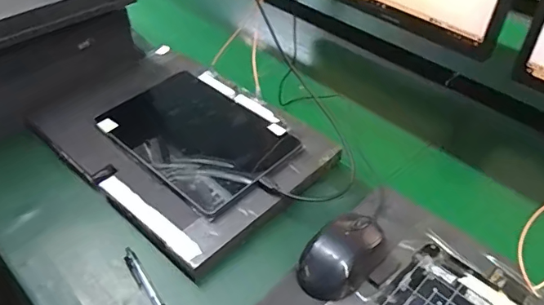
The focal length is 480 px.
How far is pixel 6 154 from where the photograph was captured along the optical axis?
644mm

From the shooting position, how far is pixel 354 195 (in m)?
0.580

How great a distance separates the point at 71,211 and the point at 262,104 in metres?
0.293

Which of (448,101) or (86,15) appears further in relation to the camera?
(448,101)

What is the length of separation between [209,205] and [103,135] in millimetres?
197

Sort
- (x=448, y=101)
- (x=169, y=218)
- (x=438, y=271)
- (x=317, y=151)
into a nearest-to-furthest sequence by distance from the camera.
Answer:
(x=438, y=271) → (x=169, y=218) → (x=317, y=151) → (x=448, y=101)

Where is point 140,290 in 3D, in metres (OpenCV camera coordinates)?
(-0.143, 0.150, 0.515)

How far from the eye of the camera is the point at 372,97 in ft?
3.001

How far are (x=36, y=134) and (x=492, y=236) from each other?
2.045 ft

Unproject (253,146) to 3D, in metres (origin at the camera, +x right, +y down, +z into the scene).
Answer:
(-0.024, -0.008, 0.618)

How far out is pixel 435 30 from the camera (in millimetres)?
829

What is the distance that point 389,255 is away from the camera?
505 mm

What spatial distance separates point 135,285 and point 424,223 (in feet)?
1.083

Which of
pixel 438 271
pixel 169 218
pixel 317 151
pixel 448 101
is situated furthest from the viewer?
pixel 448 101

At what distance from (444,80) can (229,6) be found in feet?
1.518

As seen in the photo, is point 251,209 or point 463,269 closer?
point 463,269

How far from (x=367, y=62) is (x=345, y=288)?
537mm

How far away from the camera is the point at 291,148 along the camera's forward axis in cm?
62.6

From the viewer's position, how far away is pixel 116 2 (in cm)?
65.9

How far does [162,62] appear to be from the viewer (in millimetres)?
790

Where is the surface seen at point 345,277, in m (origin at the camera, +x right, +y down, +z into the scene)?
(0.074, 0.127, 0.480)

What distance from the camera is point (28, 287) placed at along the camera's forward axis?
0.511m

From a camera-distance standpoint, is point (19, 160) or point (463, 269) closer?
point (463, 269)
